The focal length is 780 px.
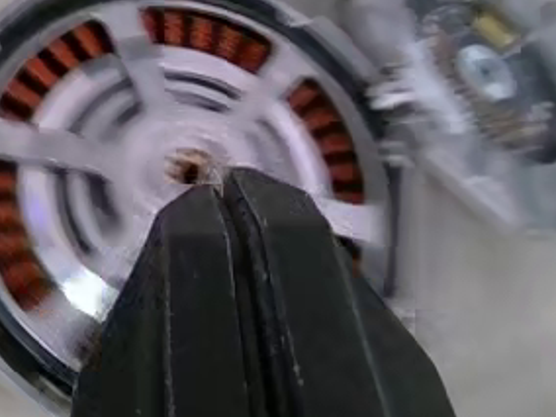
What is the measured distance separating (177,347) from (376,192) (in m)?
0.107

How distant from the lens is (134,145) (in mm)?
152

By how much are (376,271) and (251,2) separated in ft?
0.205

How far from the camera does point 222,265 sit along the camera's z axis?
0.241 feet

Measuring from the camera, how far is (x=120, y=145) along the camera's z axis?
0.495 ft

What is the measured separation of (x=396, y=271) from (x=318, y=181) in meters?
0.034

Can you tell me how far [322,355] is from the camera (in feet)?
0.215

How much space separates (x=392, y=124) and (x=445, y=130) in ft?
0.046

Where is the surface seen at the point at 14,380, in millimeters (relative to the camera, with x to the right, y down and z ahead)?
(-46, 31, 134)

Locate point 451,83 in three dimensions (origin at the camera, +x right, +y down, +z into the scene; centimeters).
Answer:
(4.0, -3.0, 18.8)

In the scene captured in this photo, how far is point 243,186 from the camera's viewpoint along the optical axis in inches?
3.41

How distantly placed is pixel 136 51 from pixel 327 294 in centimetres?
9.9

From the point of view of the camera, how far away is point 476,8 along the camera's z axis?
0.204 metres

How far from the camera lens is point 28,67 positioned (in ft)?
0.480

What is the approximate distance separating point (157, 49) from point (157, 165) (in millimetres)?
25

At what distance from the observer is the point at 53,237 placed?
0.142m

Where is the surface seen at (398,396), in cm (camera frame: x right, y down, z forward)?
(0.9, 1.5, 6.6)

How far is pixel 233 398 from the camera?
0.204ft
